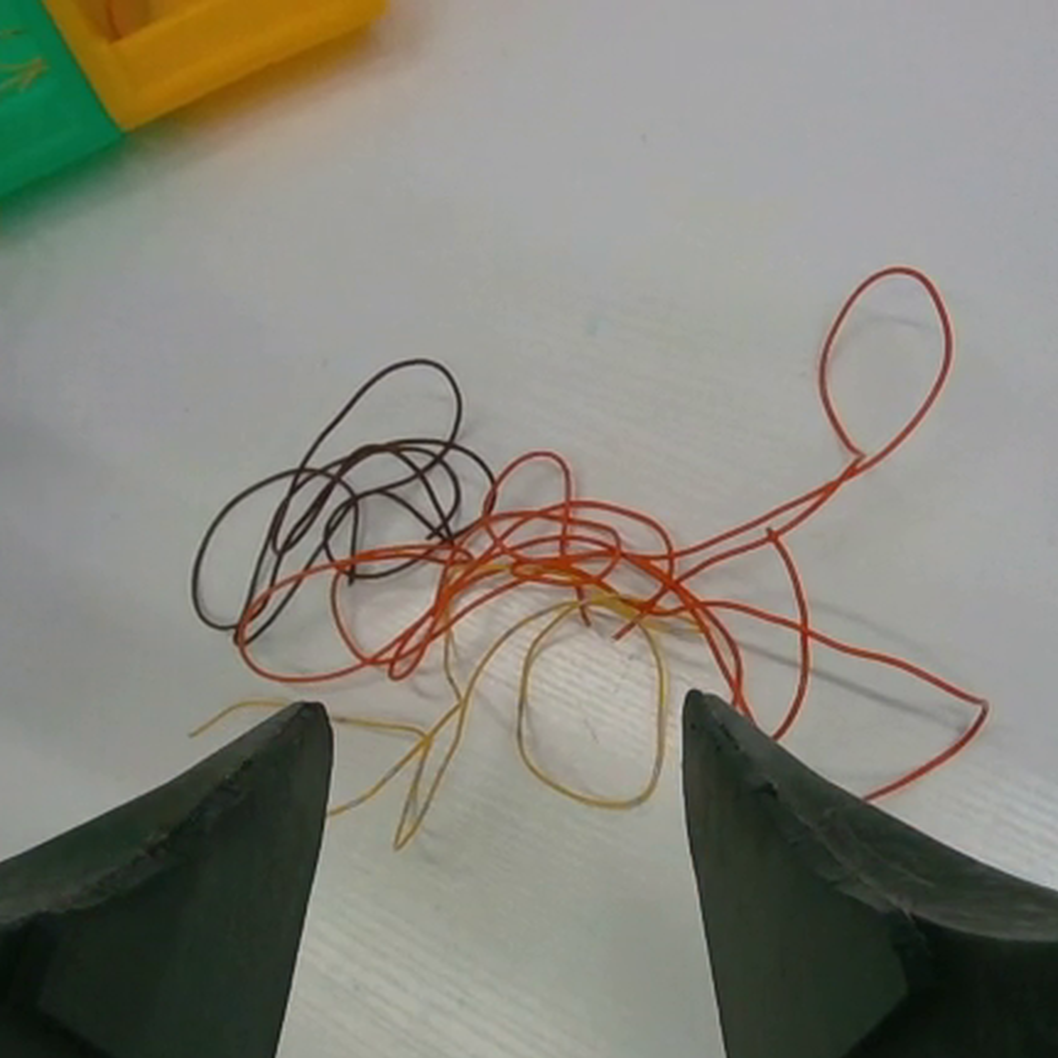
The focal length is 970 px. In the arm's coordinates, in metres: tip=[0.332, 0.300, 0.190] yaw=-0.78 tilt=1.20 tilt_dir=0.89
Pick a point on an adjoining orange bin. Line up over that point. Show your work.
Adjoining orange bin: pixel (153, 55)
Going straight down, the gripper lands at: (659, 816)
Error right in the image: about -0.172 m
Error up in the image: about 0.289 m
Image right, in the arm's axes = (cos(yaw), sin(yaw)) = (cos(-0.78), sin(-0.78)) = (0.711, -0.703)
Image up, in the arm's axes = (-sin(yaw), cos(yaw)) = (0.703, 0.711)
Move = error right * image right + error up * image up = -0.172 * (0.711, -0.703) + 0.289 * (0.703, 0.711) = (0.081, 0.326) m
Target = tip + move = (0.332, 0.300) + (0.081, 0.326) = (0.413, 0.626) m
Distance to move = sqrt(0.081^2 + 0.326^2) = 0.336 m
Lined up already (within 0.02 m)? 0.336 >= 0.02, so no
